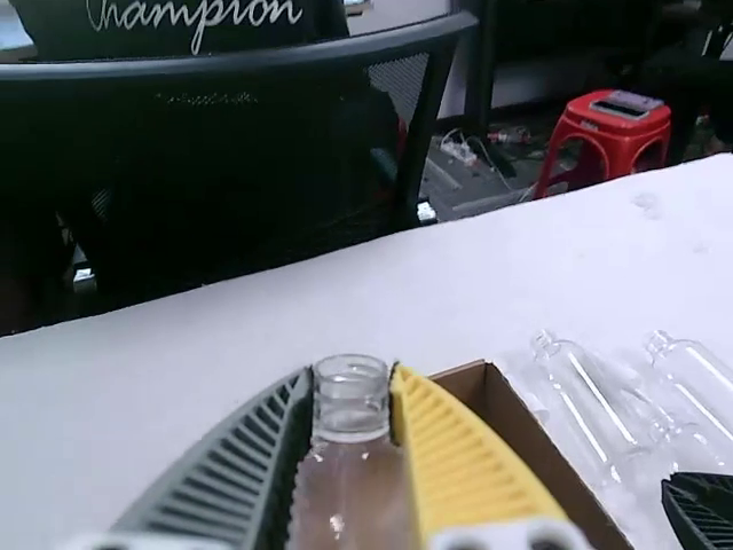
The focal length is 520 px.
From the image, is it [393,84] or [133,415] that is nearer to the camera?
[133,415]

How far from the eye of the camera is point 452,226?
52.1cm

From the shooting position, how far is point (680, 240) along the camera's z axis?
1.586ft

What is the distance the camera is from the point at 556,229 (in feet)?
1.660

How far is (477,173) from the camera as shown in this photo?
6.719 feet

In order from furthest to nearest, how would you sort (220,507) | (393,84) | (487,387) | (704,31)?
(704,31), (393,84), (487,387), (220,507)

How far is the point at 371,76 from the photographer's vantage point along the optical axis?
0.563 meters

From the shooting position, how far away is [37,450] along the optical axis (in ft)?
1.156

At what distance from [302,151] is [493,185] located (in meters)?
1.489

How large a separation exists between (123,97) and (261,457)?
1.531 feet

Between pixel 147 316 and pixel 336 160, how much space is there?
0.993ft

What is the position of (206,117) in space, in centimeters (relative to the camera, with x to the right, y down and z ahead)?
(-16.1, -15.9, 51.6)

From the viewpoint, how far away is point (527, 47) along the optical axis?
209.8cm

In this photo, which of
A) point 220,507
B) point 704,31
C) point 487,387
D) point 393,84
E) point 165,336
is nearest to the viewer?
point 220,507

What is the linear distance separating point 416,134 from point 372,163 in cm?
7.3

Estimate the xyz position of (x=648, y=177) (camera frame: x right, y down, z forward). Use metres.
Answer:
(0.311, -0.110, 0.574)

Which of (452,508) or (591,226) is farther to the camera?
(591,226)

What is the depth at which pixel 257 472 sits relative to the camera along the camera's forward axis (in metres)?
0.089

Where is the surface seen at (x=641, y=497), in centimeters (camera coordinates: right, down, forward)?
(16.0, 12.9, 30.3)

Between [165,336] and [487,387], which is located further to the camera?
[165,336]

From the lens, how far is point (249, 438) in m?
0.097

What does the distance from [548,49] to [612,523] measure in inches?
87.83

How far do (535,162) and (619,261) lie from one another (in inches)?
67.32
